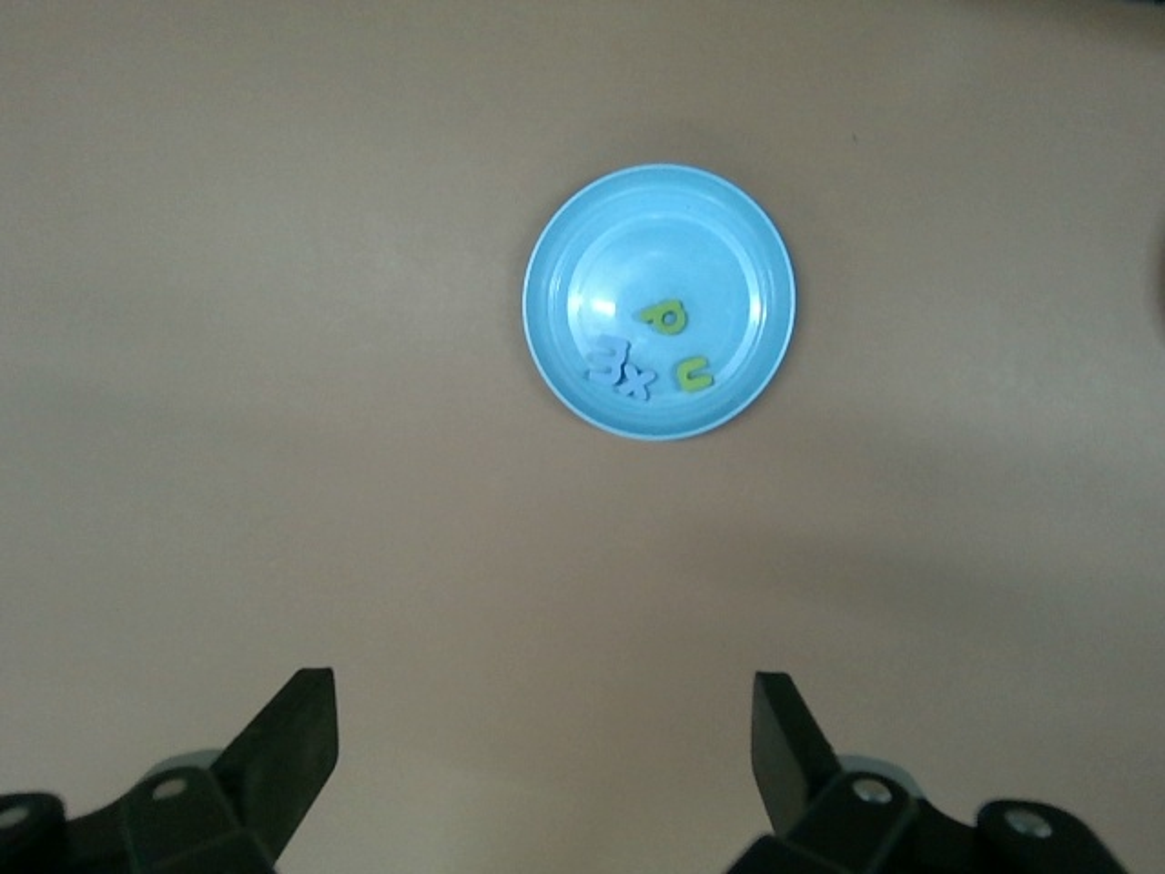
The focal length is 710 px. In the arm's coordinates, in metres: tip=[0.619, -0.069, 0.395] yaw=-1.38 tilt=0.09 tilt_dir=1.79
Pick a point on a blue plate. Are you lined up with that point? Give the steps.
Blue plate: at (658, 301)
Where the gripper would land: (623, 477)
Error right in the image ≈ 0.029 m
Error up in the image ≈ 0.136 m
Image right, in the arm's axes = (cos(yaw), sin(yaw)) = (cos(-1.38), sin(-1.38)) = (0.190, -0.982)
Image up, in the arm's axes = (-sin(yaw), cos(yaw)) = (0.982, 0.190)
Move = error right × image right + error up × image up = 0.029 × (0.190, -0.982) + 0.136 × (0.982, 0.190) = (0.139, -0.003) m
New position = tip + move = (0.619, -0.069) + (0.139, -0.003) = (0.758, -0.072) m
Length of the move = √(0.139² + (-0.003)²) = 0.139 m
Lined up (within 0.02 m)? 0.139 ≥ 0.02, so no
